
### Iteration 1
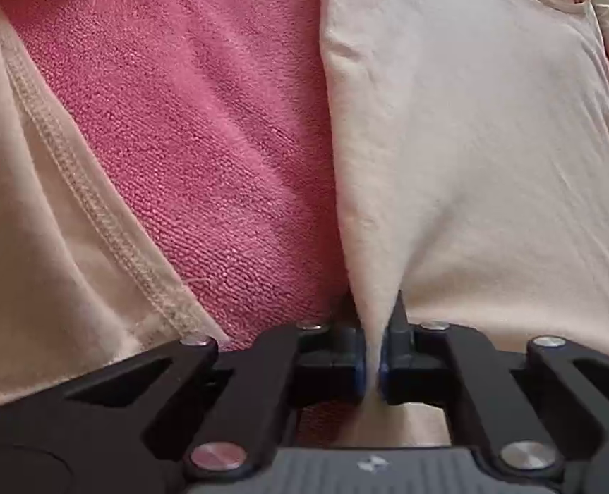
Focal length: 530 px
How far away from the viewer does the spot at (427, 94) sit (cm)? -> About 21.9 cm

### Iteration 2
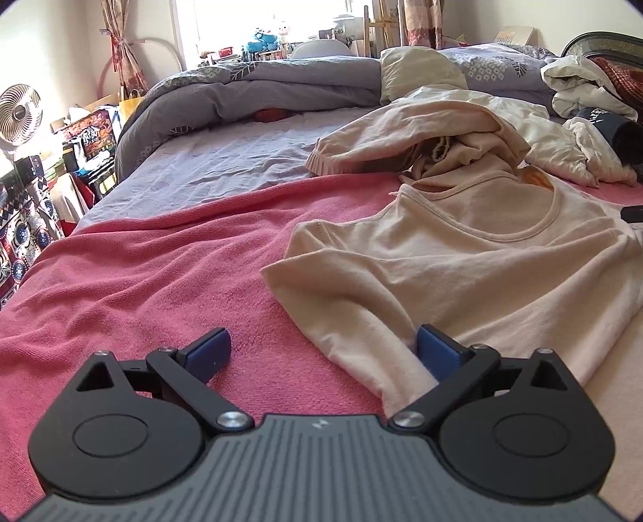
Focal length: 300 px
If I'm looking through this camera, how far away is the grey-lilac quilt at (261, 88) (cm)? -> About 67.5 cm
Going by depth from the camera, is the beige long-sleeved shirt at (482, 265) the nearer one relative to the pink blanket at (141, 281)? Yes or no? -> Yes
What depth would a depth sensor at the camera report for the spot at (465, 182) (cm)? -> About 23.9 cm
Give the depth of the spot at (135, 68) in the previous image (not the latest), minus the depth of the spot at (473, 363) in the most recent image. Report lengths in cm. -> 5.7 cm
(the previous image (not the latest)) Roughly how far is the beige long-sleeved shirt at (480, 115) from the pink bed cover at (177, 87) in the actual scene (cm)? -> About 16.1 cm
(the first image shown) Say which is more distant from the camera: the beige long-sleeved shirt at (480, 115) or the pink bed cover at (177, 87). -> The beige long-sleeved shirt
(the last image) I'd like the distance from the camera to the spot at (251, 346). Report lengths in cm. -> About 14.9 cm
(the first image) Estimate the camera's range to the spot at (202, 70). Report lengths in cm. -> About 15.6 cm
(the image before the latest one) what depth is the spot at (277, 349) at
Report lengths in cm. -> About 9.9 cm
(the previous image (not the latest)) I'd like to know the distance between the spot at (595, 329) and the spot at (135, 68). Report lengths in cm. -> About 25.1 cm
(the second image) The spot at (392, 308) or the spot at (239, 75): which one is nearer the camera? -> The spot at (392, 308)
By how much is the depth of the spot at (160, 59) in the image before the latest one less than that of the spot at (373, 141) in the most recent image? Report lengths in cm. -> 15.4 cm
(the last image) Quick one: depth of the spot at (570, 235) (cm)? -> About 17.3 cm
